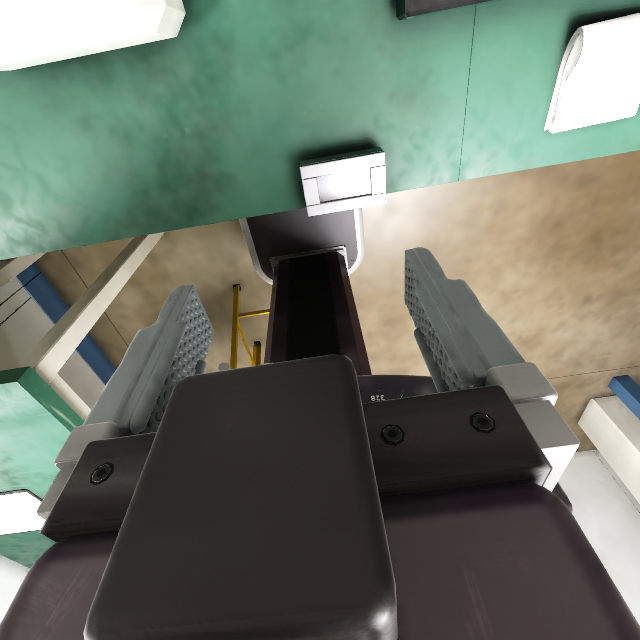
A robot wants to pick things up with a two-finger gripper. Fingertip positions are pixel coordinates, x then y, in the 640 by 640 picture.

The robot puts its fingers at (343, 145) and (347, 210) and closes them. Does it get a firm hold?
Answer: Yes

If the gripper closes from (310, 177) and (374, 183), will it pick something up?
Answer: No

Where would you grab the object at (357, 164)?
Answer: [[338, 144], [346, 212]]

